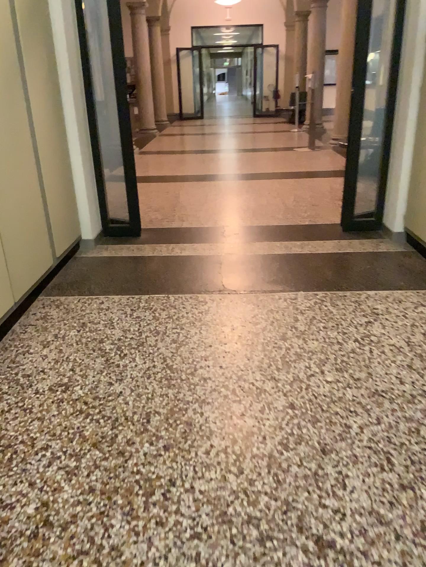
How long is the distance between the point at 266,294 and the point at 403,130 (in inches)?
67.9

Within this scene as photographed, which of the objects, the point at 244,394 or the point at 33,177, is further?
the point at 33,177

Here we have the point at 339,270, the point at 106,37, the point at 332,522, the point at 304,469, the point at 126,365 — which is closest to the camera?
the point at 332,522

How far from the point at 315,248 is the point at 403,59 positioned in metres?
1.51

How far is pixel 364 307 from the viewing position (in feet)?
9.22

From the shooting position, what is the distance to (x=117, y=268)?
350 centimetres

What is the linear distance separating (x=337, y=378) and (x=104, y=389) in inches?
41.8

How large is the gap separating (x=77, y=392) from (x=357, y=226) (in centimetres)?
291

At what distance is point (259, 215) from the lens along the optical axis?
4.68 meters

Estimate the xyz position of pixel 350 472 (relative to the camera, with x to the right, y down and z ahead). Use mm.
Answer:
(484, 681, 1656)

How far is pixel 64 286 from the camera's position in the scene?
322 cm

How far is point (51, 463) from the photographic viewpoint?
68.3 inches

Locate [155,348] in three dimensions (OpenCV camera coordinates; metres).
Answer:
(-0.30, 0.37, 2.47)

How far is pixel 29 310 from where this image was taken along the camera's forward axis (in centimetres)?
288

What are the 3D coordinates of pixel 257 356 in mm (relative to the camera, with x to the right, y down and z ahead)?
(227, 397, 2369)

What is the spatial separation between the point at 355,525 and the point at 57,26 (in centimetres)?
345

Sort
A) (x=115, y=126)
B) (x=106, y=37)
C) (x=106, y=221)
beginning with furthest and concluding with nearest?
(x=106, y=221) > (x=115, y=126) > (x=106, y=37)

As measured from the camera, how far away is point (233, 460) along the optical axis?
1726mm

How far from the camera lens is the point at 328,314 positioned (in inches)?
108

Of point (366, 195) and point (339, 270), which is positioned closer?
point (339, 270)

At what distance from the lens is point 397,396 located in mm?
2041

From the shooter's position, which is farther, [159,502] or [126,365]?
[126,365]

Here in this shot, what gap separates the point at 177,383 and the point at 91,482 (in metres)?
0.64
